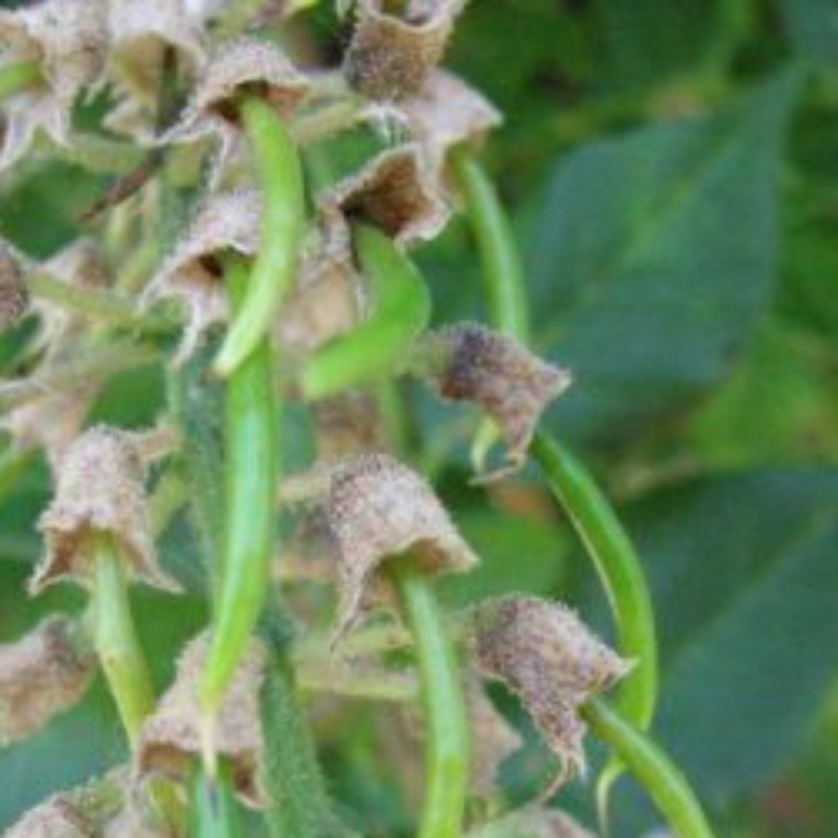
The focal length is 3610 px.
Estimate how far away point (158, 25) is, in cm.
18.1
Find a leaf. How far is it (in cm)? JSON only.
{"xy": [659, 255], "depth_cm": 27.7}
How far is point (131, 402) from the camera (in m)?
0.23
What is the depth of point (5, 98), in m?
0.18
